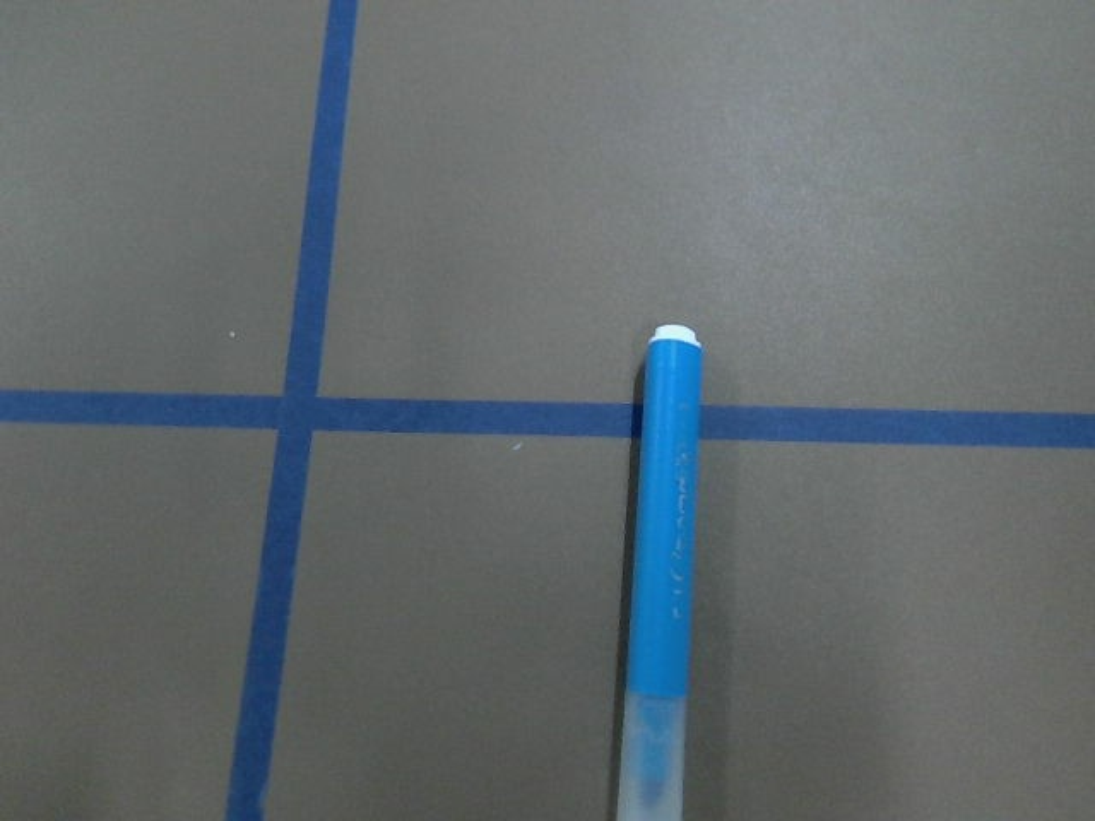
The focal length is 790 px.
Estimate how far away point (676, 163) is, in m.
0.248
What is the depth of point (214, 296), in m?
0.242
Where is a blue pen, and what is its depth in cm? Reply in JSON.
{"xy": [652, 756], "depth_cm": 19.2}
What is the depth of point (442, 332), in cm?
23.5
